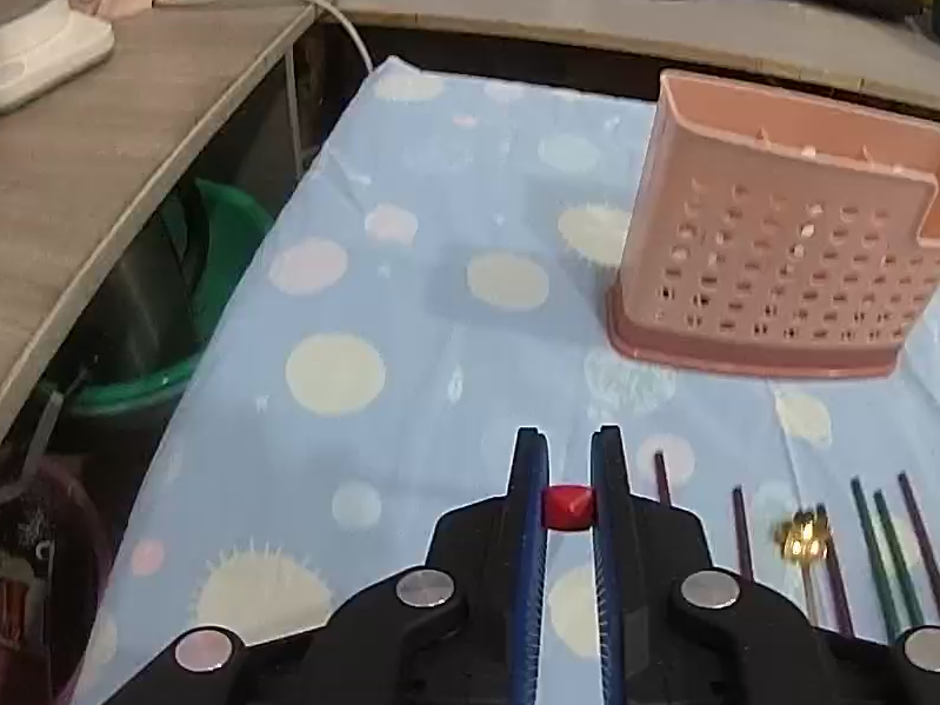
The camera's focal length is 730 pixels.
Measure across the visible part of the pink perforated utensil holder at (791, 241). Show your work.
True size ≈ 15.8 cm
Opposite edges: (763, 374), (824, 98)
Size in the image = sqrt((824 - 763)^2 + (374 - 98)^2) = 283 px
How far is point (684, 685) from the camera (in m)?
0.066
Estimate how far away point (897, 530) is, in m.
0.331
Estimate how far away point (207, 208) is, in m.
0.737
